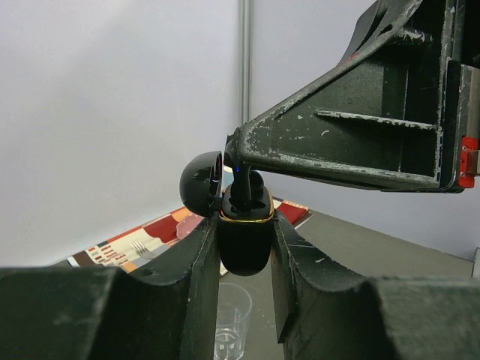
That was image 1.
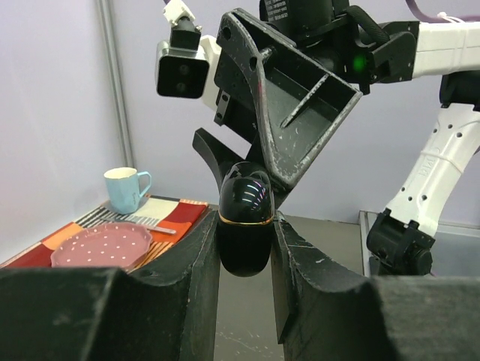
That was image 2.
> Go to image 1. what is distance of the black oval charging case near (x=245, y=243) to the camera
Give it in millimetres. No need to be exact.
Its depth is about 123 mm.
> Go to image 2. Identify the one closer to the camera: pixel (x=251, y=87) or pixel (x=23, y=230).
I'd say pixel (x=251, y=87).
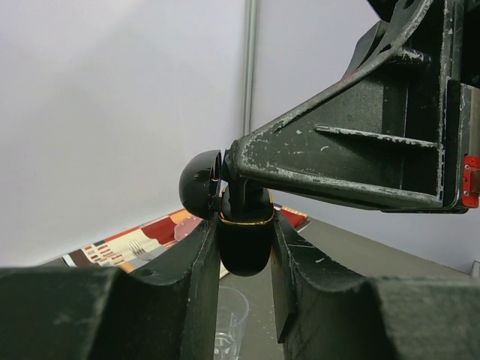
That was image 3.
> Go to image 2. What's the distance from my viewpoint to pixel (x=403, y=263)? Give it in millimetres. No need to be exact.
The depth is 430 mm.
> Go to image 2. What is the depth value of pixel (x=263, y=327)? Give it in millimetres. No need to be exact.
455 mm from the camera.
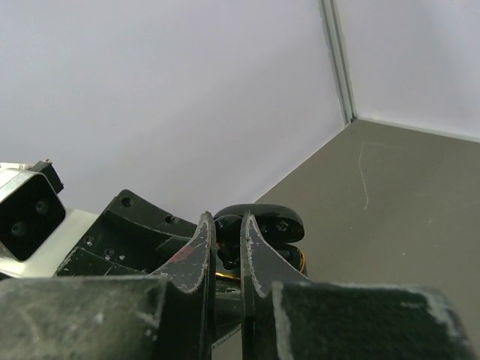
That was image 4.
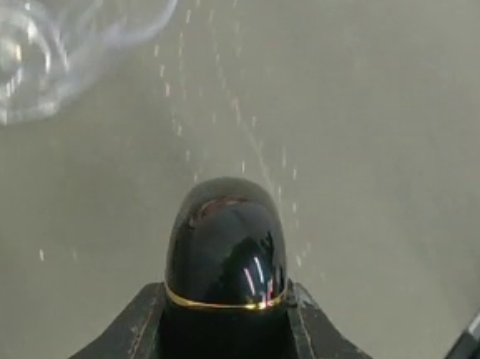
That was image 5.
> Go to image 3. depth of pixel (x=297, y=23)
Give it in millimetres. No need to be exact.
I'd say 849 mm.
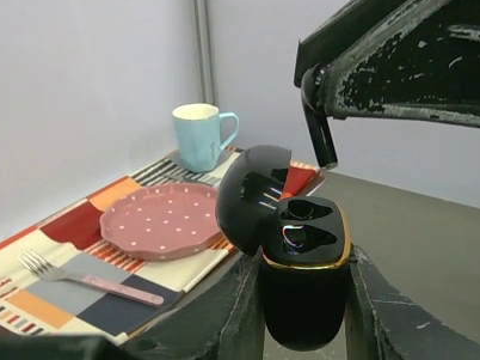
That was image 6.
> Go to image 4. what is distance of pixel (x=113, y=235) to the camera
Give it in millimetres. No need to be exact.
Somewhere near 194 mm.
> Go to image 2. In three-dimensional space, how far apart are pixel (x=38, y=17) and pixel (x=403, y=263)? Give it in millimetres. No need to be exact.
Roughly 880 mm.
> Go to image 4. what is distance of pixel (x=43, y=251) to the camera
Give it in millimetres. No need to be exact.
Around 175 mm.
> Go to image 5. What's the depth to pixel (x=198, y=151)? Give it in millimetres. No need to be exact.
It's roughly 357 mm from the lens.
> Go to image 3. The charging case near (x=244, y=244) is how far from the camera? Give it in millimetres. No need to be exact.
126 mm, roughly.
